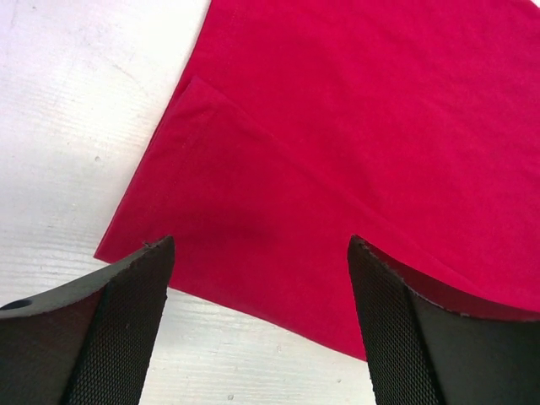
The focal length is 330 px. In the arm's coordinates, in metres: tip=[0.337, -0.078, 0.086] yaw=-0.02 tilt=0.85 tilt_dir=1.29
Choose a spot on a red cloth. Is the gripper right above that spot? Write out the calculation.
Red cloth: pixel (380, 121)
Where the gripper would land: (229, 239)
Gap right in the picture ≈ 0.113 m
Gap up in the picture ≈ 0.086 m
Picture right, in the arm's axes = (cos(yaw), sin(yaw)) = (cos(-0.02), sin(-0.02)) = (1.000, -0.020)
Picture up, in the arm's axes = (-sin(yaw), cos(yaw)) = (0.020, 1.000)
Move = gap right × picture right + gap up × picture up = 0.113 × (1.000, -0.020) + 0.086 × (0.020, 1.000) = (0.115, 0.084) m
Target = tip + move = (0.337, -0.078) + (0.115, 0.084) = (0.452, 0.006) m
Distance to move = √(0.115² + 0.084²) = 0.142 m
Lined up (within 0.02 m)? 0.142 ≥ 0.02, so no
